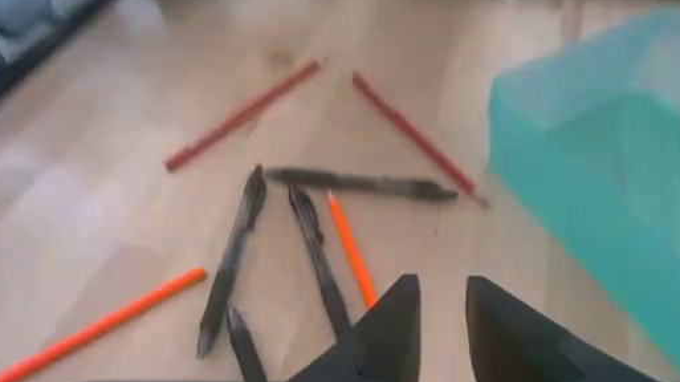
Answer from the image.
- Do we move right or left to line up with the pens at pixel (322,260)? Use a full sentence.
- The pens at pixel (322,260) is positioned to the gripper's left.
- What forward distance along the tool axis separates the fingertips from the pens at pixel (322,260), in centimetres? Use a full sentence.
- The along-axis distance from the fingertips to the pens at pixel (322,260) works out to 15.6cm.
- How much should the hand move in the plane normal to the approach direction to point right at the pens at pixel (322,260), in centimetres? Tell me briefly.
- Shift 5.7cm left and 5.9cm down.
